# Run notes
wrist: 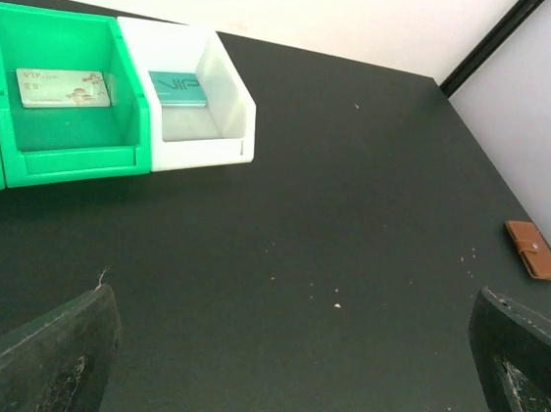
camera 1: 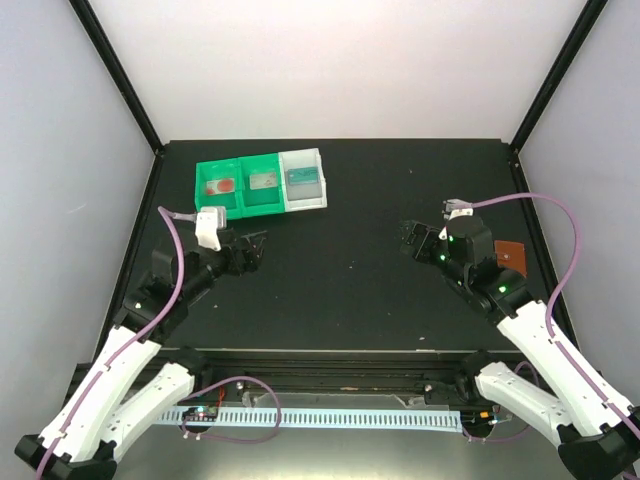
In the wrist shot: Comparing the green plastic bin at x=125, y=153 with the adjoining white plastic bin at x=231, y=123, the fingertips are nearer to the green plastic bin.
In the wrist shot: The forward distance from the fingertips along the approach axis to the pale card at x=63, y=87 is 356 millimetres.
